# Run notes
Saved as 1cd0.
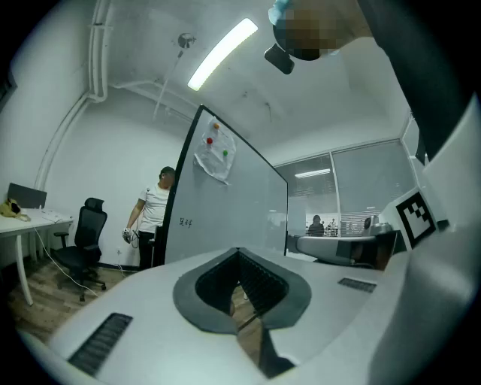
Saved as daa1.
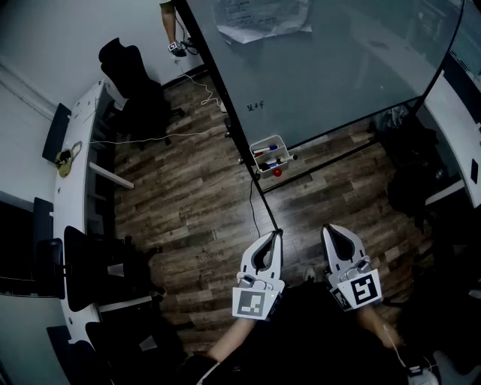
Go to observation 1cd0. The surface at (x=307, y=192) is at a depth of 5.7 feet.
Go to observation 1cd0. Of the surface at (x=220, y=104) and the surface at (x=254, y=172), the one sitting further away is the surface at (x=220, y=104).
